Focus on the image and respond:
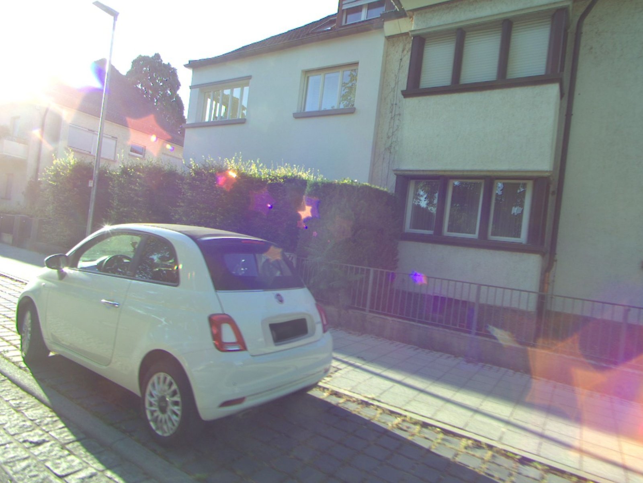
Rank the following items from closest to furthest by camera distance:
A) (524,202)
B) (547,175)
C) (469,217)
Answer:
(547,175) < (524,202) < (469,217)

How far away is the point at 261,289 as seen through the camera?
321 centimetres

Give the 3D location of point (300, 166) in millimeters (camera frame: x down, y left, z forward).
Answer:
(-2054, 585, 11420)

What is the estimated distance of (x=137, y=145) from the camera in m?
28.3

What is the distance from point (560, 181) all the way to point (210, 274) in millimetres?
7443

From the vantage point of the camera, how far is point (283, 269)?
3669mm

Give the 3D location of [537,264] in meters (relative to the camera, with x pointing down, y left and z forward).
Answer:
(0.41, -4.03, 7.21)

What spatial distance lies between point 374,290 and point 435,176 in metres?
2.83

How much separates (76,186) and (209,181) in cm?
608

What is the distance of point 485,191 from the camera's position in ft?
25.6

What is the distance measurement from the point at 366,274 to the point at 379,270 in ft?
1.65

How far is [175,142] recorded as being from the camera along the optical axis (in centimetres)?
2825

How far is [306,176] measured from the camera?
30.9 ft

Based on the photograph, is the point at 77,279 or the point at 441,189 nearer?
the point at 77,279

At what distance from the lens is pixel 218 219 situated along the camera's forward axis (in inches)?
364

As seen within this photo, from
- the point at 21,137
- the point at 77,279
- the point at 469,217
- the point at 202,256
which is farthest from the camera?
the point at 21,137

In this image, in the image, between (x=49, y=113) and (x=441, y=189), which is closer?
(x=441, y=189)

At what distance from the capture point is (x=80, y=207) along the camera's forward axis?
511 inches

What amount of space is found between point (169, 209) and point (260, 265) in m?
8.81

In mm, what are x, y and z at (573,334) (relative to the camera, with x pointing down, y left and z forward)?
(1753, -4927, 7462)

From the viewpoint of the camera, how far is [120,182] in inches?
452

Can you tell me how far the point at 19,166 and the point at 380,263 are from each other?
23.6 meters

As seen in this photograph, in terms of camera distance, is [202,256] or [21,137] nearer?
[202,256]
